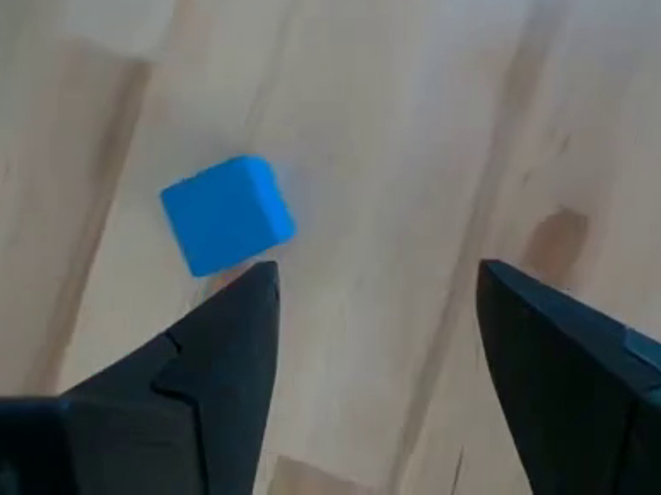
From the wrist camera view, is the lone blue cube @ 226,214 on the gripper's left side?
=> Yes
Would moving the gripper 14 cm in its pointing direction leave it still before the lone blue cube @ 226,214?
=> No
